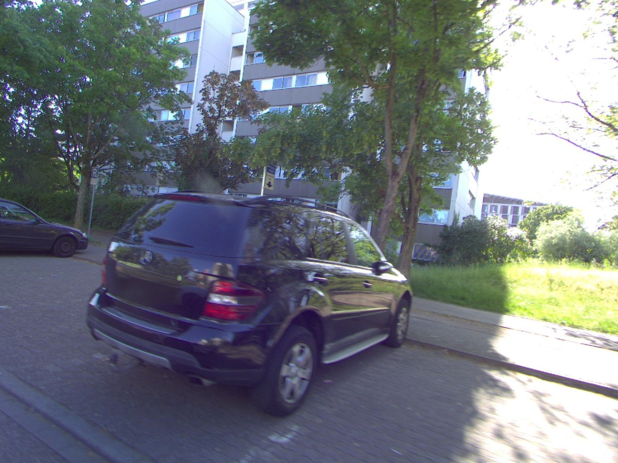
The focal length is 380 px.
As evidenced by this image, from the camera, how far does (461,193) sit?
33153 mm

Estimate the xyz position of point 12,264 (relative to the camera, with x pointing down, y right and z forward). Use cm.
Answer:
(72, -667, 838)

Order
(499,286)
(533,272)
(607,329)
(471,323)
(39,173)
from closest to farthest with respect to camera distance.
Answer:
1. (471,323)
2. (607,329)
3. (499,286)
4. (533,272)
5. (39,173)

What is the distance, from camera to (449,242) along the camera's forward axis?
1195 inches

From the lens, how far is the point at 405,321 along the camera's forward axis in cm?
569

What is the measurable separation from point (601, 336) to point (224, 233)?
9558 mm

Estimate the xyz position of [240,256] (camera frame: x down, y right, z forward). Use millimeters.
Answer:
(167, -473, 2598)

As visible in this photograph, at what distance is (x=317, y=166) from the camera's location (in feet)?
41.7

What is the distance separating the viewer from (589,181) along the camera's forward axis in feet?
44.0

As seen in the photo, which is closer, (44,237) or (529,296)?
(44,237)

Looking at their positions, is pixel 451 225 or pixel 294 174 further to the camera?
pixel 451 225

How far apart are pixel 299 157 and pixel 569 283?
10.6 m

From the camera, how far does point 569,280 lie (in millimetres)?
14100

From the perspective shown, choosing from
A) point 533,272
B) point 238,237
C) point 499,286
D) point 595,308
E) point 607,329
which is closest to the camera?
point 238,237

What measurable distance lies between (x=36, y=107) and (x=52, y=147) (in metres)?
5.64

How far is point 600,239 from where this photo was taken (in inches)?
1814

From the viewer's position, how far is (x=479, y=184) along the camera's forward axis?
4376cm

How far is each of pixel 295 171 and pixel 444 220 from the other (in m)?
23.1

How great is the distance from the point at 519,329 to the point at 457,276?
786cm

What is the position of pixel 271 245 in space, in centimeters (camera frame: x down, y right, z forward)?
(10, -29, 291)

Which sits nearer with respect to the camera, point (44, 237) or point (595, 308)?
point (44, 237)

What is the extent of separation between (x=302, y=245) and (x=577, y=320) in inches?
397

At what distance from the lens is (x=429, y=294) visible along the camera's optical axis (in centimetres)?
1161
